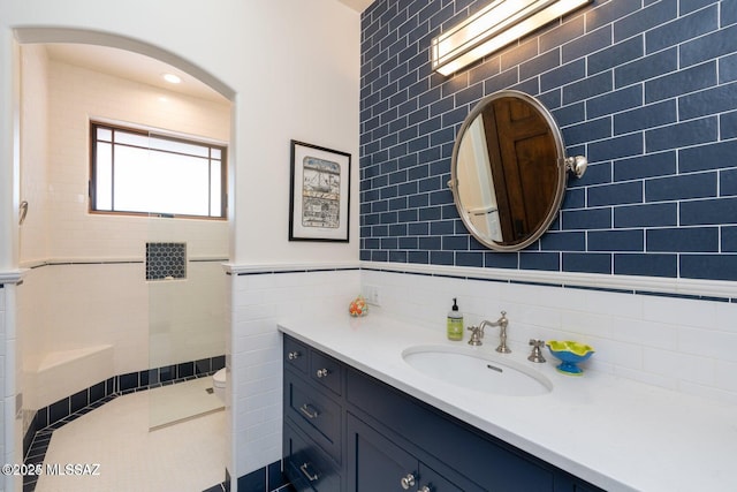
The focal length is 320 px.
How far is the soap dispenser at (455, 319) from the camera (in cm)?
146.6
